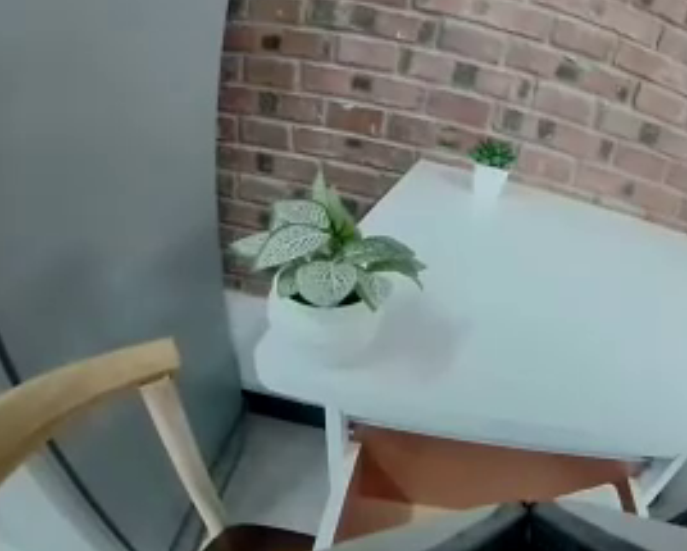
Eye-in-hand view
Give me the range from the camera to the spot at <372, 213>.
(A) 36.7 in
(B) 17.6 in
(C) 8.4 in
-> B
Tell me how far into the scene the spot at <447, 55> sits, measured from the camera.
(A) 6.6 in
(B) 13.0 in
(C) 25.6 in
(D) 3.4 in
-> C
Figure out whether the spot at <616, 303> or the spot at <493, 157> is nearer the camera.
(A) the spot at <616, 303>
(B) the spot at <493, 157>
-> A
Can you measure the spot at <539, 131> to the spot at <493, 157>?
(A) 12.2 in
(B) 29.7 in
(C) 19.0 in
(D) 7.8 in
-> D
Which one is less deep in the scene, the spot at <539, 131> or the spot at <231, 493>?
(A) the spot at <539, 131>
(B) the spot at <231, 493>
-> A
